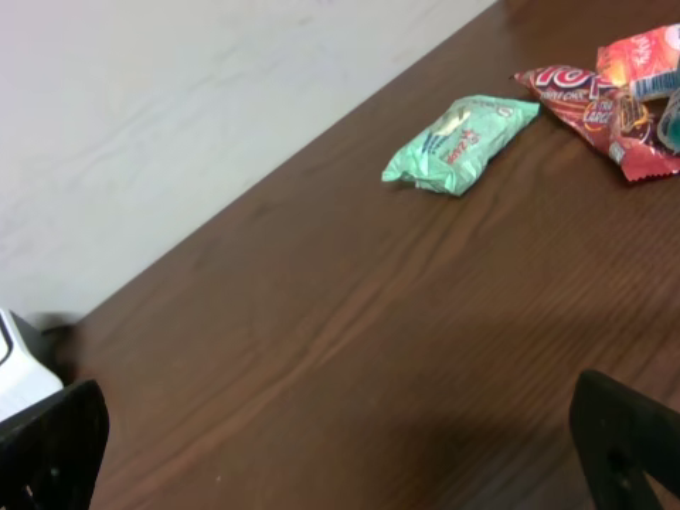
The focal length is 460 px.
<question>Give me the range from the camera to point (352, 197).
1: 141.8 cm
2: 46.5 cm
3: 81.2 cm
4: 247.7 cm</question>
<answer>2: 46.5 cm</answer>
<question>Give me the range from the camera to point (150, 183).
1: 118.3 cm
2: 55.5 cm</question>
<answer>2: 55.5 cm</answer>
<question>Give me the range from the camera to point (43, 133).
1: 48.6 cm
2: 71.9 cm</question>
<answer>1: 48.6 cm</answer>
